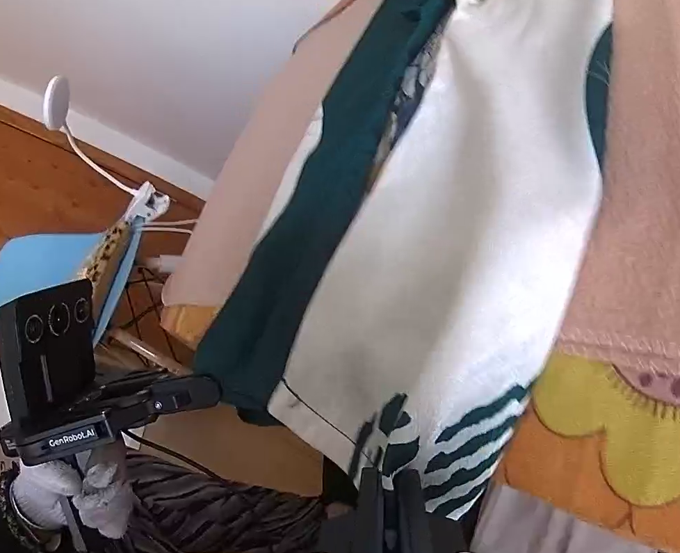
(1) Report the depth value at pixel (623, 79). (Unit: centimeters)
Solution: About 13.6 cm.
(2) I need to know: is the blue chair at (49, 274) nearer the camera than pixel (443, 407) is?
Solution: No.
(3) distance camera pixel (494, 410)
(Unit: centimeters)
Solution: About 11.7 cm.
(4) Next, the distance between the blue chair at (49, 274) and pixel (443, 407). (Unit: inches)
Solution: About 44.1 in.
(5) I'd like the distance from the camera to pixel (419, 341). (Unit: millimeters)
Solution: About 141 mm.
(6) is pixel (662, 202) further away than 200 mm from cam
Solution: No.
